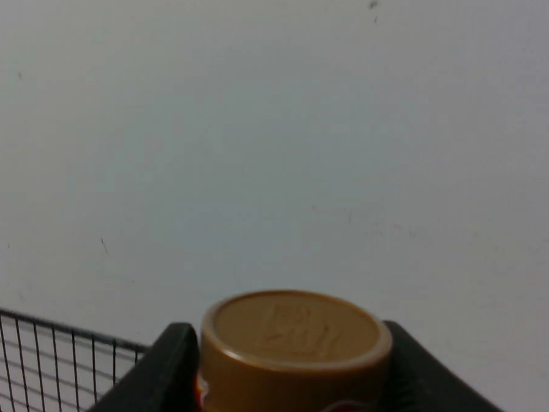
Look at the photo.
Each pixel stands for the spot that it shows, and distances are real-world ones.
Pixel column 477, row 388 and pixel column 515, row 302 are 6.0 cm apart.
The distance between the lens and pixel column 283, row 29 is 31.9 cm.
Pixel column 443, row 234 has a depth from the camera of 30.6 cm.
Pixel column 429, row 139 sits 29.6 cm from the camera.
Going straight from pixel column 283, row 29 to pixel column 443, row 234 covers 14.6 cm.
The estimated distance from pixel column 405, row 382 to pixel column 429, row 139 is 22.5 cm.
The distance between the camera and pixel column 477, row 388 comes out to 32.2 cm.
Given pixel column 466, row 332 and pixel column 405, row 382, the farther one from the lens is pixel column 466, row 332.
